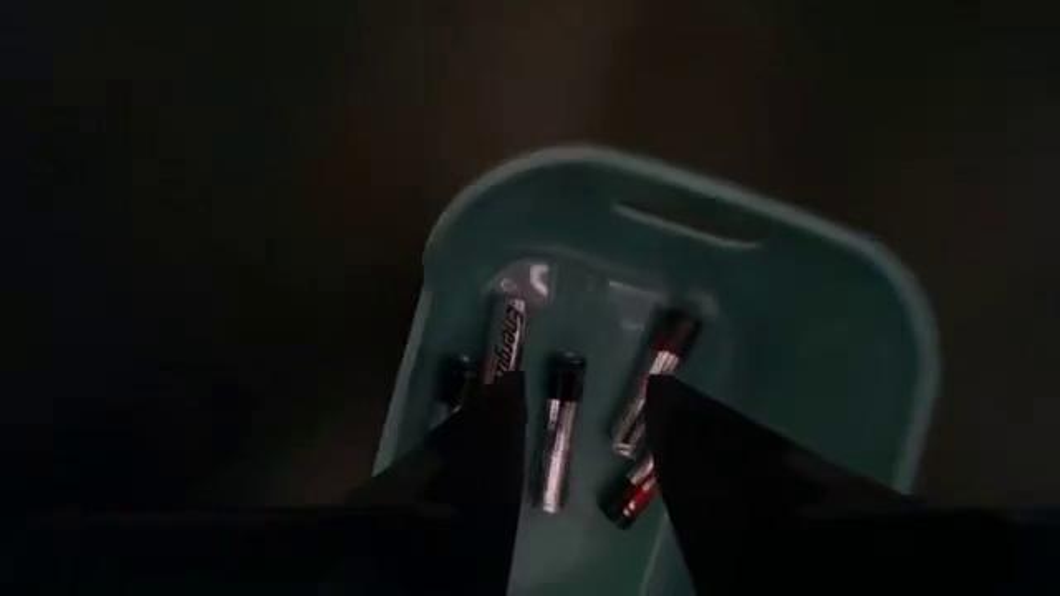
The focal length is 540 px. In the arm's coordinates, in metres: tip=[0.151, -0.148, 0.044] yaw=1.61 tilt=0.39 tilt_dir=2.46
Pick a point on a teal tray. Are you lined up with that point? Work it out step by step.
Teal tray: pixel (650, 234)
Where the gripper would land: (526, 360)
Offset right in the image ≈ 0.030 m
Offset up in the image ≈ 0.036 m
Image right, in the arm's axes = (cos(yaw), sin(yaw)) = (cos(1.61), sin(1.61)) = (-0.039, 0.999)
Image up, in the arm's axes = (-sin(yaw), cos(yaw)) = (-0.999, -0.039)
Move = offset right × image right + offset up × image up = 0.030 × (-0.039, 0.999) + 0.036 × (-0.999, -0.039) = (-0.037, 0.029) m
Target = tip + move = (0.151, -0.148) + (-0.037, 0.029) = (0.114, -0.119) m
Length of the move = √((-0.037)² + 0.029²) = 0.047 m
Lined up (within 0.02 m)? 0.047 ≥ 0.02, so no
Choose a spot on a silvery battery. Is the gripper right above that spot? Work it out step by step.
Silvery battery: pixel (509, 315)
Where the gripper would land: (526, 360)
Offset right in the image ≈ -0.004 m
Offset up in the image ≈ 0.013 m
Image right, in the arm's axes = (cos(yaw), sin(yaw)) = (cos(1.61), sin(1.61)) = (-0.039, 0.999)
Image up, in the arm's axes = (-sin(yaw), cos(yaw)) = (-0.999, -0.039)
Move = offset right × image right + offset up × image up = -0.004 × (-0.039, 0.999) + 0.013 × (-0.999, -0.039) = (-0.013, -0.005) m
Target = tip + move = (0.151, -0.148) + (-0.013, -0.005) = (0.138, -0.153) m
Length of the move = √((-0.013)² + (-0.005)²) = 0.014 m
Lined up (within 0.02 m)? 0.014 < 0.02, so yes
